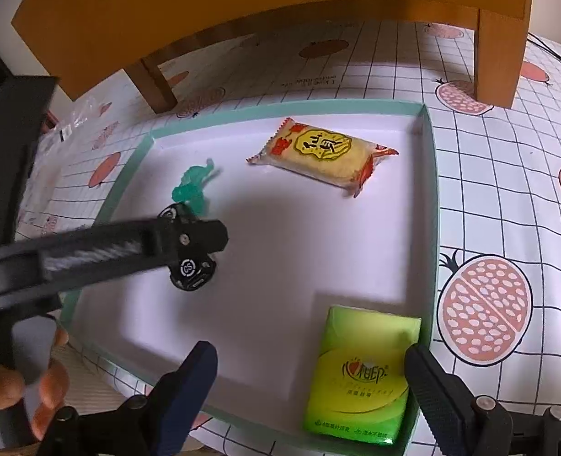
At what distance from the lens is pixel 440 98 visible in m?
0.225

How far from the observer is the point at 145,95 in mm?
356

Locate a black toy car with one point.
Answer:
[191,273]

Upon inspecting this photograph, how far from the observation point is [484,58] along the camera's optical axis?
170 millimetres

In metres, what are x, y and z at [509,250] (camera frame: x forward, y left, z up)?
(0.137, -0.145, -0.009)

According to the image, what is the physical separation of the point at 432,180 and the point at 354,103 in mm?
98

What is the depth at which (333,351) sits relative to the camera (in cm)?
12.2

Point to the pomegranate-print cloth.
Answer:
(555,229)

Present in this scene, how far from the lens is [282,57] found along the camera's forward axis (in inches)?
13.99

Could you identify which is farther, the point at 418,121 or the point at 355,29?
the point at 355,29

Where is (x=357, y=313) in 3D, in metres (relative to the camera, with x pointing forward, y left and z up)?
(0.127, -0.037, -0.040)

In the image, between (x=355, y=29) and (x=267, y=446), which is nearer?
(x=267, y=446)

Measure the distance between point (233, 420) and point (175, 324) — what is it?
0.080 meters

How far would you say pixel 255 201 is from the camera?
216 mm

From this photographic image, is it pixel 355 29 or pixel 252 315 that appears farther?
pixel 355 29

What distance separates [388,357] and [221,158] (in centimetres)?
21.7

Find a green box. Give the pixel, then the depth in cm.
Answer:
(360, 380), 11.1 cm

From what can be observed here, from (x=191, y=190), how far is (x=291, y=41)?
32.0 cm

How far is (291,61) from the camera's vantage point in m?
0.339

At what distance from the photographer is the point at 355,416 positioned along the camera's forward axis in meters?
0.104

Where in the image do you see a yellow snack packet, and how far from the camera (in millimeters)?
[324,154], 192 millimeters
